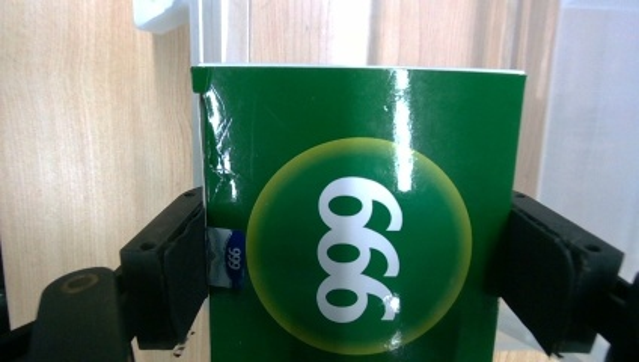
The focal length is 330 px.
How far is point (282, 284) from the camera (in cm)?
8.1
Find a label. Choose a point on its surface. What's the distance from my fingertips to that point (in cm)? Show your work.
Where the fingertips would meet: pixel (344, 199), depth ≈ 11.2 cm
Label: pixel (357, 243), depth ≈ 7.8 cm
Forward = object depth - fingertip depth = 7.8 - 11.2 = -3.4 cm
Right of the fingertips ≈ 0.0 cm
Down from the fingertips ≈ 0.8 cm
Distance = √(forward² + right² + down²) = √((-3.4)² + 0.0² + 0.8²) = 3.5 cm
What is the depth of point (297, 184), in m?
0.076
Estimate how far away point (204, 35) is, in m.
0.197
